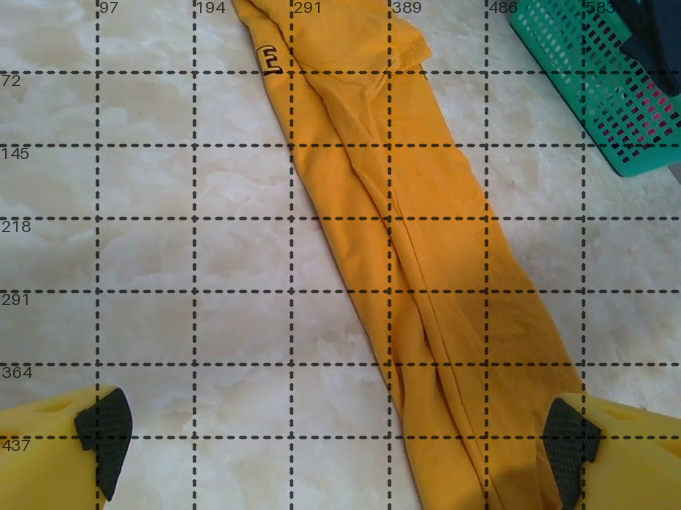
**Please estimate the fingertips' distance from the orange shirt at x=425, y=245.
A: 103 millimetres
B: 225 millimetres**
B

